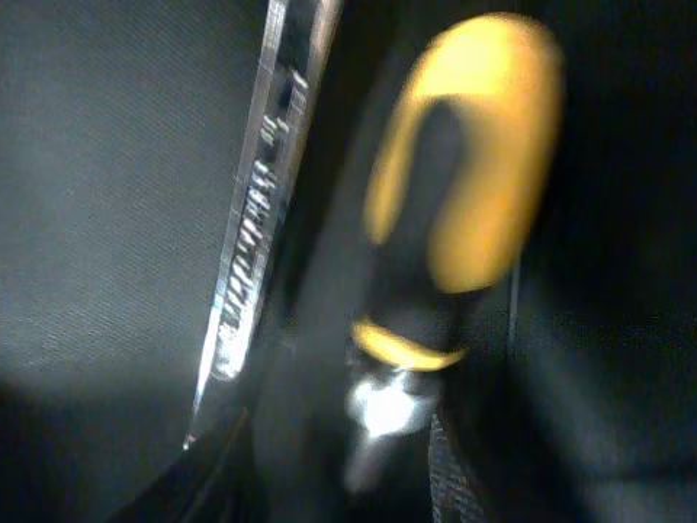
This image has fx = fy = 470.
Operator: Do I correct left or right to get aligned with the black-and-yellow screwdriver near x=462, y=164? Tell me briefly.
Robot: I'm going with right.
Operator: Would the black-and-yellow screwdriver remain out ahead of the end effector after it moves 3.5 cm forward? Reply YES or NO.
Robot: NO
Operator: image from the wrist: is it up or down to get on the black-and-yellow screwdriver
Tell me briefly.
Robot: Direction: up.
